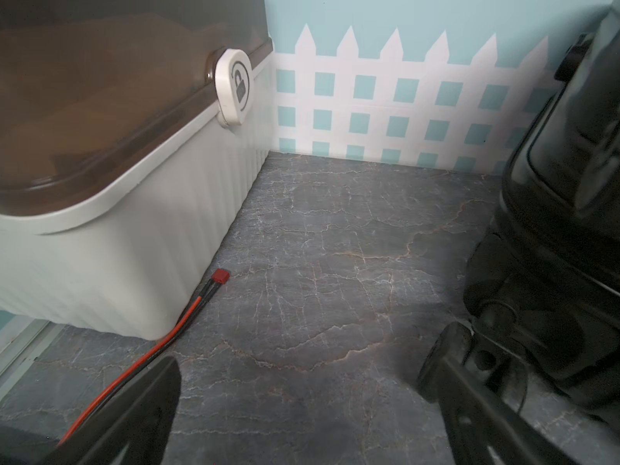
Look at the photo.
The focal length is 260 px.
Along the tool axis, the wheel at pixel (453,344) sits beyond the tool tip by 0.055 m.
In the photo, the wheel at pixel (453,344) is found to the right of the gripper.
